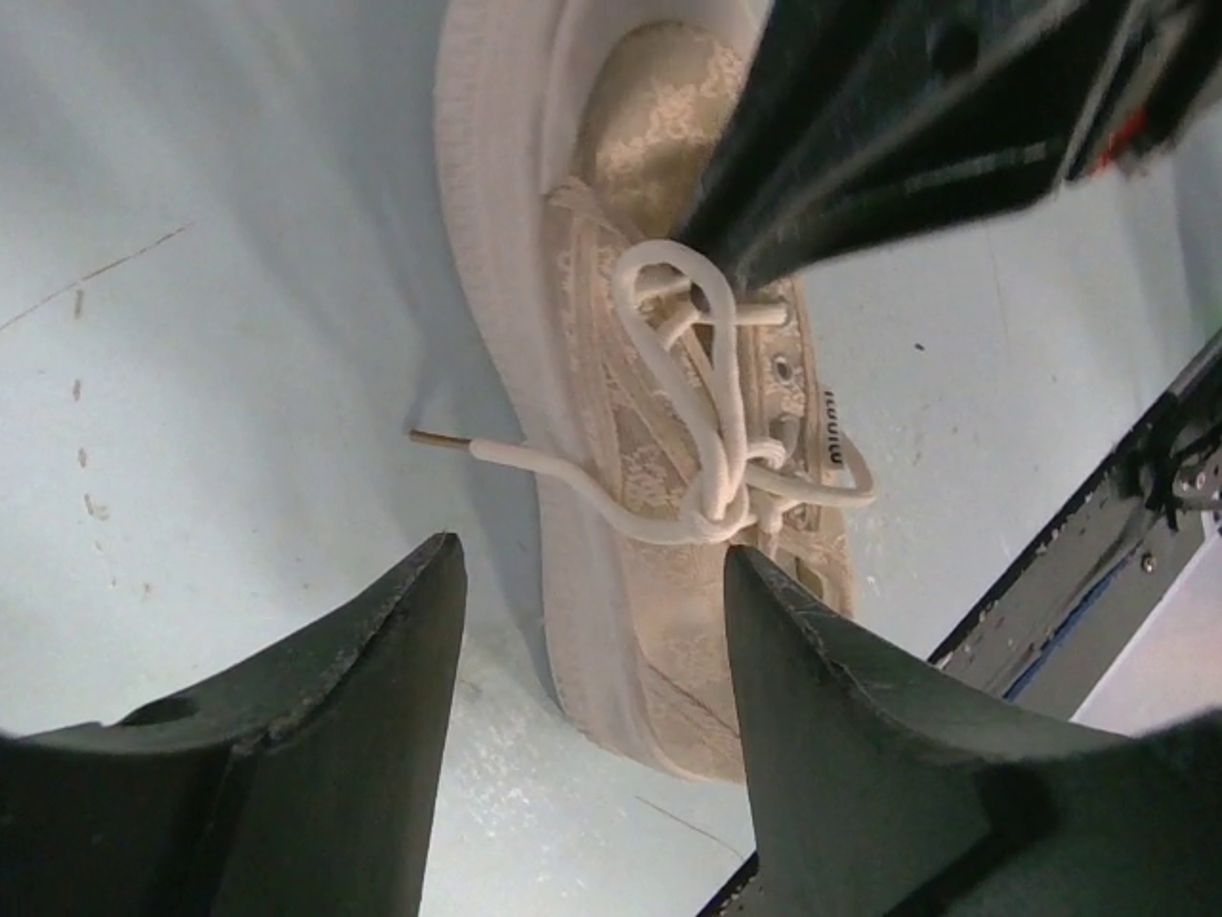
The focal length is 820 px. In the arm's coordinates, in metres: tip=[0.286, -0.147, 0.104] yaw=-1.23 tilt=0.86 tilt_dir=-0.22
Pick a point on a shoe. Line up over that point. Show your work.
Shoe: at (688, 453)
Spot straight below the gripper: (406, 468)
Error right in the picture ~ 0.052 m
Error up in the picture ~ 0.008 m
Picture right, in the arm's axes = (cos(yaw), sin(yaw)) = (cos(-1.23), sin(-1.23)) = (0.334, -0.942)
Picture up, in the arm's axes = (-sin(yaw), cos(yaw)) = (0.942, 0.334)
Move = error right * picture right + error up * picture up = 0.052 * (0.334, -0.942) + 0.008 * (0.942, 0.334) = (0.025, -0.046) m
Goal = tip + move = (0.286, -0.147) + (0.025, -0.046) = (0.311, -0.193) m
Distance to move = sqrt(0.025**2 + (-0.046)**2) = 0.052 m
Lined up before moving (within 0.02 m)? 0.052 >= 0.02, so no
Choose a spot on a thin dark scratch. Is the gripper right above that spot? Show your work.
Thin dark scratch: at (126, 258)
Spot straight below the gripper: (406, 468)
Error right in the picture ~ -0.064 m
Error up in the picture ~ 0.056 m
Picture right, in the arm's axes = (cos(yaw), sin(yaw)) = (cos(-1.23), sin(-1.23)) = (0.334, -0.942)
Picture up, in the arm's axes = (-sin(yaw), cos(yaw)) = (0.942, 0.334)
Move = error right * picture right + error up * picture up = -0.064 * (0.334, -0.942) + 0.056 * (0.942, 0.334) = (0.031, 0.079) m
Goal = tip + move = (0.286, -0.147) + (0.031, 0.079) = (0.317, -0.068) m
Distance to move = sqrt(0.031**2 + 0.079**2) = 0.085 m
Lined up (within 0.02 m)? 0.085 >= 0.02, so no
